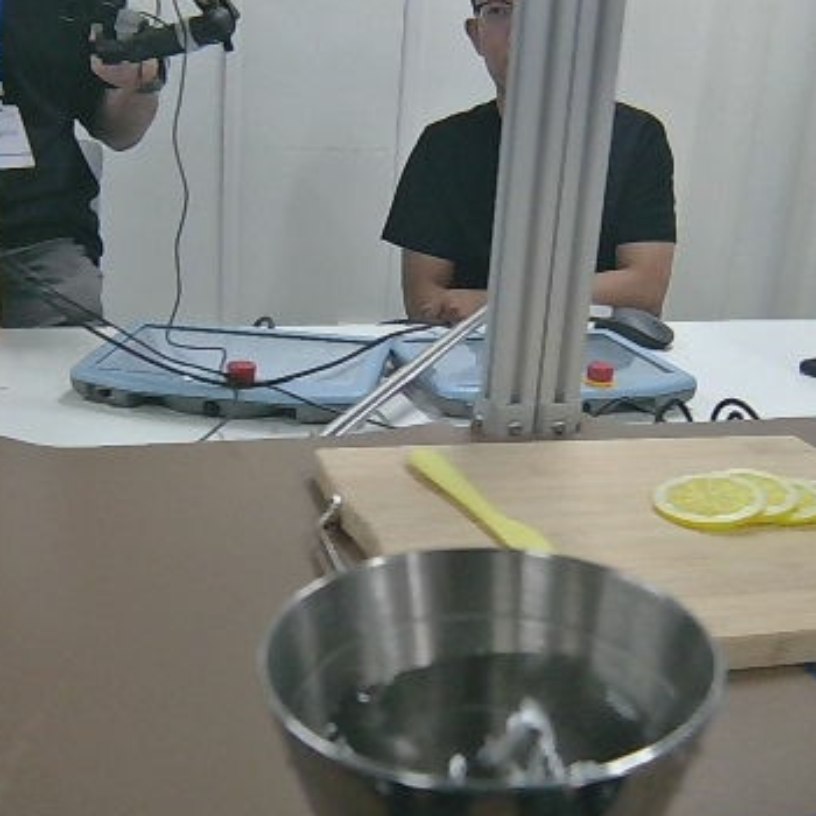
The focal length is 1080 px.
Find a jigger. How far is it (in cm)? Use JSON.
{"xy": [495, 714], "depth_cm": 13.7}
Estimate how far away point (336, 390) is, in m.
1.039
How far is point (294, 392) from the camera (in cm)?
103.1
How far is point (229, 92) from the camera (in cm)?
245.6
